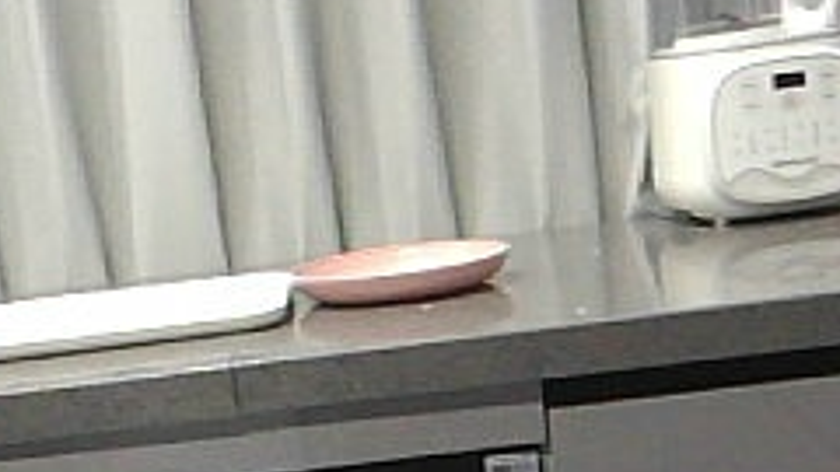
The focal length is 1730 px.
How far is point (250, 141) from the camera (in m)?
1.893
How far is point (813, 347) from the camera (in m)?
1.271
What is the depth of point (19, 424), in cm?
128.9
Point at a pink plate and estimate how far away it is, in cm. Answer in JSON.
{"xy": [400, 267], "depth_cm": 154.8}
